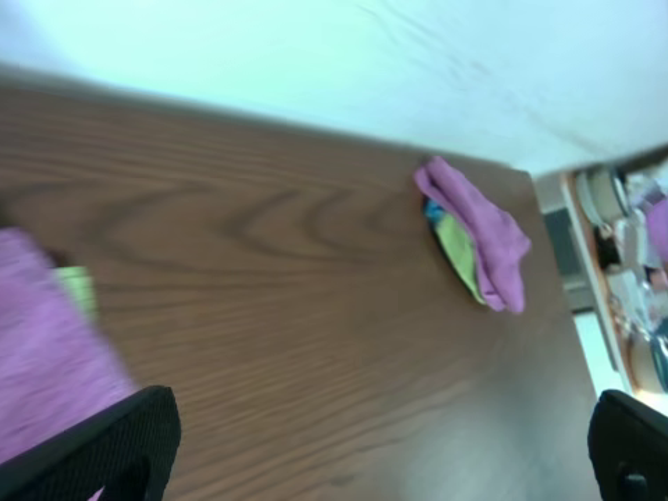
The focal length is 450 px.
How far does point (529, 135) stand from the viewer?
0.854 meters

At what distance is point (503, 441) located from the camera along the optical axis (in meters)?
0.637

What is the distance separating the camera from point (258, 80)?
0.419 metres

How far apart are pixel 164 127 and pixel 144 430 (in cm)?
34.1

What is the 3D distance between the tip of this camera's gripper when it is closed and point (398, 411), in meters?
0.428

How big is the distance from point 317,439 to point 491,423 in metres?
0.335

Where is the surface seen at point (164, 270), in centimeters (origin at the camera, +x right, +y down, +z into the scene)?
(-12.5, 1.5, 35.1)

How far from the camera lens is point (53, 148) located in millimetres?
321

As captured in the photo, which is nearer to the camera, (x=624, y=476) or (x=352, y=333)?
(x=624, y=476)

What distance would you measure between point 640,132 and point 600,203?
270 millimetres

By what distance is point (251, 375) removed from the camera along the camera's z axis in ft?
1.241

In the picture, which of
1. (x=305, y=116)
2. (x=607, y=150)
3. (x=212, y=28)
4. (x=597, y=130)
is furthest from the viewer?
(x=607, y=150)

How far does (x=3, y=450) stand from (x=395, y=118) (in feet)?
1.686

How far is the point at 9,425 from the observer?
0.699ft

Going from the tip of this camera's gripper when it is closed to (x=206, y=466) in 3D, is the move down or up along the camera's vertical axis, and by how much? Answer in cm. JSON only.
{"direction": "down", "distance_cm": 12.2}

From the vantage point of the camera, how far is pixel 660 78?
762 millimetres

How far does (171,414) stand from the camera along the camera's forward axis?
10.0 centimetres

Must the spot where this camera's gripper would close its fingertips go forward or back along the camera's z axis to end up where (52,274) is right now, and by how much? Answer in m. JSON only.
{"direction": "forward", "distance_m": 0.155}

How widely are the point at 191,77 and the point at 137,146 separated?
7.5cm

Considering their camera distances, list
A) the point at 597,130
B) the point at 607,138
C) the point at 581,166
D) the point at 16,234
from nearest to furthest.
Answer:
1. the point at 16,234
2. the point at 597,130
3. the point at 607,138
4. the point at 581,166

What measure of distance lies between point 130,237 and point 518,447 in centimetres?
61.9

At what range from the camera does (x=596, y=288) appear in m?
1.253

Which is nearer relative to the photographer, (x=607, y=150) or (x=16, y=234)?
(x=16, y=234)

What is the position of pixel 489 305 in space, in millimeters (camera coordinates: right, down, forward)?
(242, 86, 684)

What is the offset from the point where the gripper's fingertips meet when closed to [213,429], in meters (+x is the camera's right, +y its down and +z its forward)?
(-0.097, 0.099, 0.250)

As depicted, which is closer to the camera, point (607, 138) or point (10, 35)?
point (10, 35)

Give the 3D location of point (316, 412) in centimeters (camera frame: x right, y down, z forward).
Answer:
(-1.5, 14.8, 41.4)
